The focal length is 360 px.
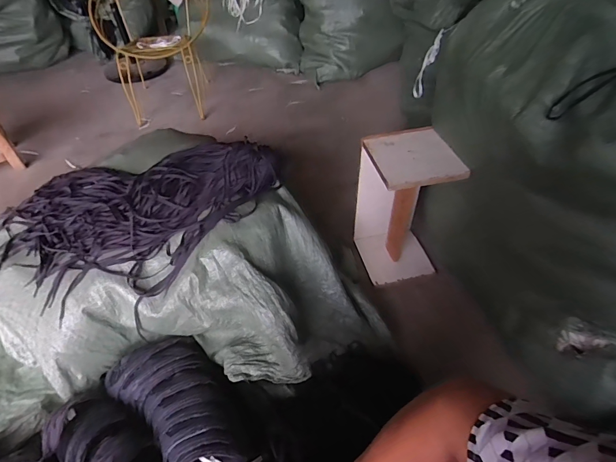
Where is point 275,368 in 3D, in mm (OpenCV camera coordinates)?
(-72, 302, 800)

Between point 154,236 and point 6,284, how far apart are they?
0.33 metres

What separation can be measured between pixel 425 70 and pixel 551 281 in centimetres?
89.1

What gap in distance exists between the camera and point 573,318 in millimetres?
776

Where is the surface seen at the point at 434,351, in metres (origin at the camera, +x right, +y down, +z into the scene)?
(0.355, 0.341, 1.024)

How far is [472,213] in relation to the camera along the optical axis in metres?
1.00

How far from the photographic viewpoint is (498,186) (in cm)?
83.2

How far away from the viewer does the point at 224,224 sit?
0.83 metres

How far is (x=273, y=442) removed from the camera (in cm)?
72.6

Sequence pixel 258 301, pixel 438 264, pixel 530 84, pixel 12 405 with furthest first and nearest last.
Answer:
1. pixel 438 264
2. pixel 12 405
3. pixel 258 301
4. pixel 530 84

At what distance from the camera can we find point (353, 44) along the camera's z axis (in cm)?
220.3

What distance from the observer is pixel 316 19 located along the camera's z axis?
7.151 feet

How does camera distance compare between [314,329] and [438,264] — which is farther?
[438,264]

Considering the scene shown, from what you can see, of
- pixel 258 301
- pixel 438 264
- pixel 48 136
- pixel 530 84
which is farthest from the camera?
pixel 48 136

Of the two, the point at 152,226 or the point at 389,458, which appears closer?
the point at 389,458

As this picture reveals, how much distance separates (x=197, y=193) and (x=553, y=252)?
794 millimetres

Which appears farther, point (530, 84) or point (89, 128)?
point (89, 128)

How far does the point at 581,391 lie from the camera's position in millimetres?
783

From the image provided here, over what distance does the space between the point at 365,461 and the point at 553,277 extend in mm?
616

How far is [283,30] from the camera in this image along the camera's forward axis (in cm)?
227.8

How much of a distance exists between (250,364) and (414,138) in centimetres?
72.8

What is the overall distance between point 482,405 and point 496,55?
2.113 ft

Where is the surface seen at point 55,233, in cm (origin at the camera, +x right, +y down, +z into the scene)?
(-59.0, 0.5, 85.0)
